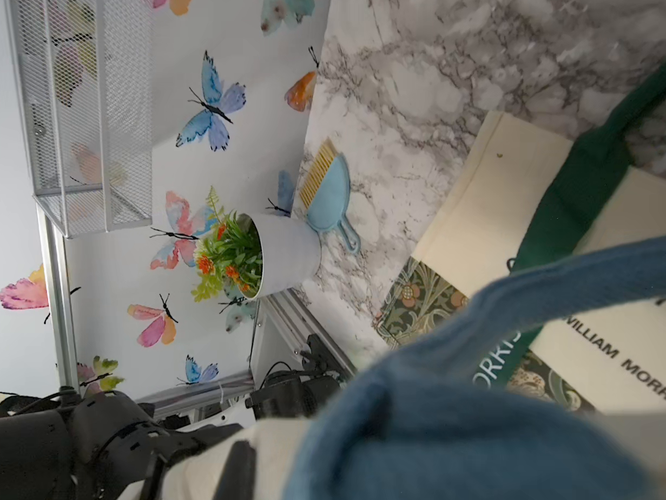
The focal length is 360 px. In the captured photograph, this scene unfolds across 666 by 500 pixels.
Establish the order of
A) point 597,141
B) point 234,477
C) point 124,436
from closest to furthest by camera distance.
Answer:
point 234,477 < point 124,436 < point 597,141

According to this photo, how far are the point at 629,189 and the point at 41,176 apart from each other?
59.9 centimetres

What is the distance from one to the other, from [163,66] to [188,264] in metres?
0.321

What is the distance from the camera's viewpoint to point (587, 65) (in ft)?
1.032

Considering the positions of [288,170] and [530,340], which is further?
[288,170]

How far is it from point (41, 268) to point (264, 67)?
477 millimetres

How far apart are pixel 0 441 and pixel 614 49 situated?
44.9cm

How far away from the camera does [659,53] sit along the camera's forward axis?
0.939 ft

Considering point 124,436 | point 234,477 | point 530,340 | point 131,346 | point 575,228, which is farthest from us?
point 131,346

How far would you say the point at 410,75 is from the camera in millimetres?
436

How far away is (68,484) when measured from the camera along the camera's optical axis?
16.9 cm

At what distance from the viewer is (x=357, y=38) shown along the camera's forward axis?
49.6 centimetres

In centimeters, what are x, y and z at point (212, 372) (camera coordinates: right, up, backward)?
(-28.2, -26.5, -80.3)

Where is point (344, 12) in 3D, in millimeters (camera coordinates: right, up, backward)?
(10, 301, -513)

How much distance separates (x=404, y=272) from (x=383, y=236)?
0.051 meters

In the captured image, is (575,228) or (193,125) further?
(193,125)

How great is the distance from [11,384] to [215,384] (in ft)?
1.305

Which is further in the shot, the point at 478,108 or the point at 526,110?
the point at 478,108

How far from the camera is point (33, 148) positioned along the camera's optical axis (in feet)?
1.311

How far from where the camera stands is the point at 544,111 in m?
0.338

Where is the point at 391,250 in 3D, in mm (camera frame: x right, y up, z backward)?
(68, -1, -474)

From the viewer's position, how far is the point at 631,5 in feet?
0.968

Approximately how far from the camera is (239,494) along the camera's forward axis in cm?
7.0
